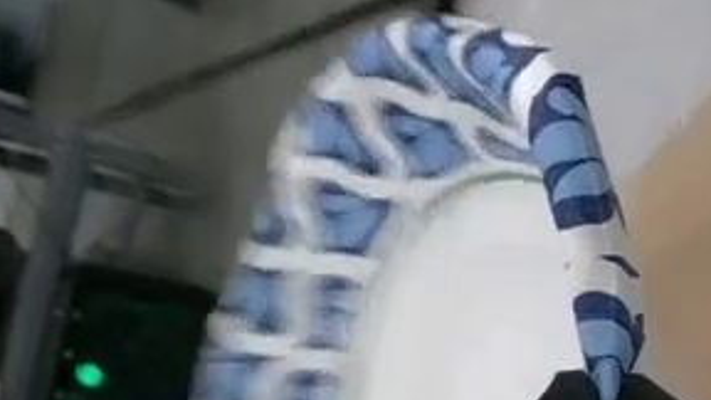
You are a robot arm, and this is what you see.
Estimate the distance between the camera and the point at (699, 265). Tell me briefly. Roughly 0.256 meters from the viewpoint.
Depth reading at the point at (114, 151)? Tell me briefly. Approximately 2.859 meters.
Let me know the depth of the point at (655, 124). Tell me briefly. It's roughly 0.352 meters from the lens.
Compute the depth of the point at (601, 104) in camera coordinates. Tell me briefly. Maybe 0.389 meters.
Which is the more distant of the point at (445, 8) and the point at (99, 327)? Tell me briefly. the point at (99, 327)
Quick check: how far is the point at (99, 327) from the point at (445, 8)? Tell me briefly. Estimated: 2.379 meters.
If you stretched a string from the point at (114, 151) straight to the point at (655, 124), how long would it be? Tell me briefly. Around 2.666 meters, point to point.
How far into the scene is the point at (30, 193), counting from the camera? Tell me briefly. Its depth is about 2.754 meters.
